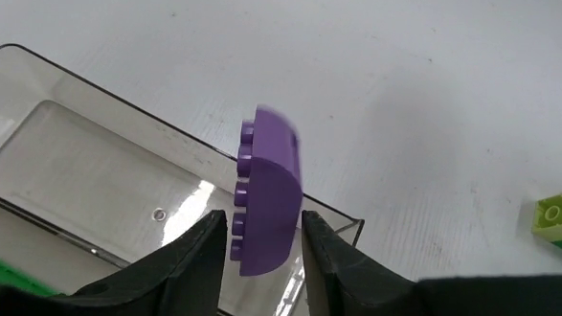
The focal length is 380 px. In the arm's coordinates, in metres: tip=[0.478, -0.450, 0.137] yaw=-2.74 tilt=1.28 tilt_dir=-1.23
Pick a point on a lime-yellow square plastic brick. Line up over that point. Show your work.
Lime-yellow square plastic brick: at (556, 213)
Going straight down, the gripper lands at: (260, 218)
Gap right in the picture ≈ 0.262 m
Gap up in the picture ≈ 0.045 m
Picture right, in the arm's axes = (cos(yaw), sin(yaw)) = (cos(-2.74), sin(-2.74)) = (-0.920, -0.391)
Picture up, in the arm's axes = (-sin(yaw), cos(yaw)) = (0.391, -0.920)
Move = gap right × picture right + gap up × picture up = 0.262 × (-0.920, -0.391) + 0.045 × (0.391, -0.920) = (-0.223, -0.144) m
New position = tip + move = (0.478, -0.450) + (-0.223, -0.144) = (0.255, -0.594) m
Distance to move = √((-0.223)² + (-0.144)²) = 0.265 m
Already lined up (within 0.02 m)? 0.265 ≥ 0.02, so no
